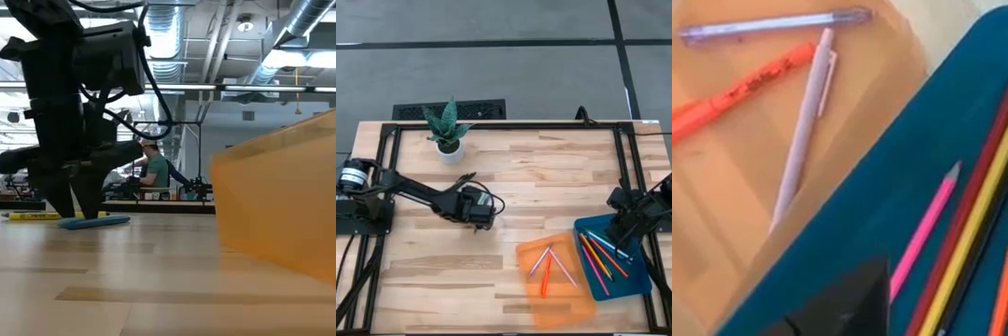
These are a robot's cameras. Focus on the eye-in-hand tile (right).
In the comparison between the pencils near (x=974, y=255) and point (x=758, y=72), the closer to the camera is the pencils near (x=974, y=255).
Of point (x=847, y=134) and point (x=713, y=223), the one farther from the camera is point (x=713, y=223).
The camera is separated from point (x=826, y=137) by 310 mm.
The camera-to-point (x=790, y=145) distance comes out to 323 mm.
